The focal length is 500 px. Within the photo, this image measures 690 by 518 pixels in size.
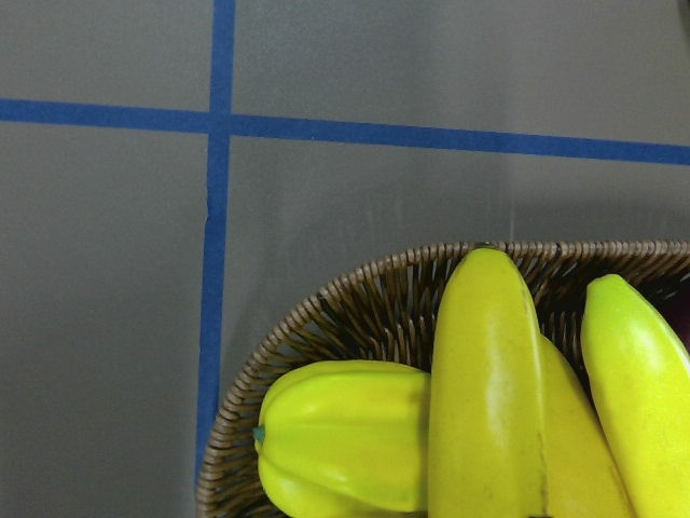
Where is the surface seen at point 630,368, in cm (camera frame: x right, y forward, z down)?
(9.8, 17.1, 3.8)

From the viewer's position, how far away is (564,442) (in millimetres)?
173

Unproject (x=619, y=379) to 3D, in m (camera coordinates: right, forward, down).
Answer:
(0.095, 0.173, 0.042)

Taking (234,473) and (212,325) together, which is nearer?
(234,473)

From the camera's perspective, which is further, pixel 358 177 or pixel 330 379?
pixel 358 177

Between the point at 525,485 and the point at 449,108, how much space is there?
0.562 feet

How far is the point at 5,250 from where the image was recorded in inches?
8.92

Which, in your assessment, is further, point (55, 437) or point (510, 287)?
point (55, 437)

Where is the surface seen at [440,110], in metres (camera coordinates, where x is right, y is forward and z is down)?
(0.047, 0.245, -0.072)

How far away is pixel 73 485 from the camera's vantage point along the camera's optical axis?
0.235m

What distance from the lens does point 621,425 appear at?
17.1 cm

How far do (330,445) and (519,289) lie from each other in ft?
0.281

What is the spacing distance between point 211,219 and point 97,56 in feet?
0.294

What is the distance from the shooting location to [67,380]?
23.3cm

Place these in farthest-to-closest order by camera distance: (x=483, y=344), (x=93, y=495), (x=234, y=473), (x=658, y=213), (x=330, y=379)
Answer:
(x=658, y=213), (x=93, y=495), (x=234, y=473), (x=330, y=379), (x=483, y=344)

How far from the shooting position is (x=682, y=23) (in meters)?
0.257

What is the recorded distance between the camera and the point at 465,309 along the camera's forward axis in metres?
0.172

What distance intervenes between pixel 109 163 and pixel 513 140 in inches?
7.70

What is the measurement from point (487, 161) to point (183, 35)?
0.517 ft

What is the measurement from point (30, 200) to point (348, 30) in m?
0.168

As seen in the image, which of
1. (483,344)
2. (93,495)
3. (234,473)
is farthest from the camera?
(93,495)

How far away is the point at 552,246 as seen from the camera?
8.23 inches

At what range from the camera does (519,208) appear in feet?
0.828
